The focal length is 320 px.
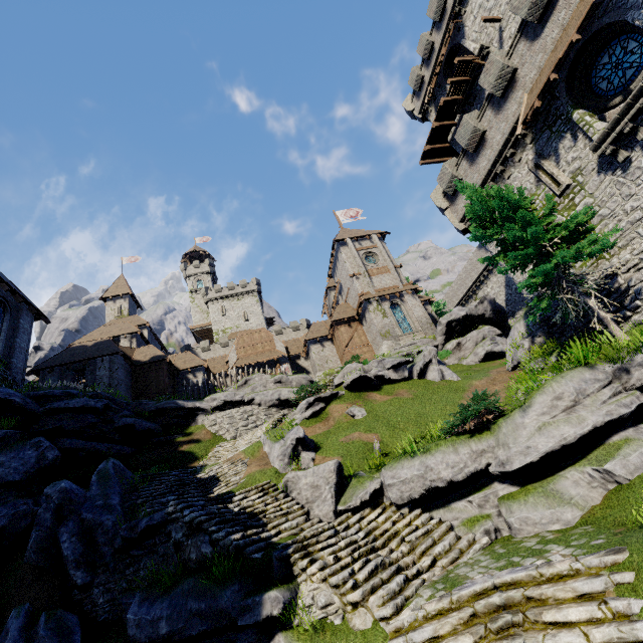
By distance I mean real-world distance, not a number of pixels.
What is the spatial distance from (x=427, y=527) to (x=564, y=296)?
10.4m

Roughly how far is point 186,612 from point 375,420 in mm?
11074

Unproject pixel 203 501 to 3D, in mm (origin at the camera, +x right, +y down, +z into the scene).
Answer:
(-3987, 6091, 10859)

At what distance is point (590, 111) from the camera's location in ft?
46.3

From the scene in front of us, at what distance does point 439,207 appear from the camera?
23.3 meters

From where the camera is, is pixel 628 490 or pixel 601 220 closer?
pixel 628 490

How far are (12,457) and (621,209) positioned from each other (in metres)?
28.4

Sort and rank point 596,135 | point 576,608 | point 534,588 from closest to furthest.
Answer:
point 576,608
point 534,588
point 596,135

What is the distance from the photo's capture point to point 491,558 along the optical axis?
279 inches

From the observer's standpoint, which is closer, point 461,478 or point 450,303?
point 461,478

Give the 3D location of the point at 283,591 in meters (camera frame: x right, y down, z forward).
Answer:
(-0.87, 6.23, 7.43)

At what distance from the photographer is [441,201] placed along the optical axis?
76.2ft

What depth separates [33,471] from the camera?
47.5 feet

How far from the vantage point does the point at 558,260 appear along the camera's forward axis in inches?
471

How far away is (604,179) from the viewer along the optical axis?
13867mm

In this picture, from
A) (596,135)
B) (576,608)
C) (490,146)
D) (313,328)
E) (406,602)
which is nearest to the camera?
(576,608)

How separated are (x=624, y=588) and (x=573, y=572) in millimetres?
696

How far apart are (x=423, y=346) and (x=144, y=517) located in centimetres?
2422

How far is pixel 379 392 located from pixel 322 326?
67.3ft

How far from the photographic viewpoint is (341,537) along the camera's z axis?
9172mm

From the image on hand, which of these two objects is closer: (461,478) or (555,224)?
(461,478)

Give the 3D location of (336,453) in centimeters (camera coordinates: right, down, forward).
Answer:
(65, 592, 1440)

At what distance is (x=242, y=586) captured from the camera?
768 cm
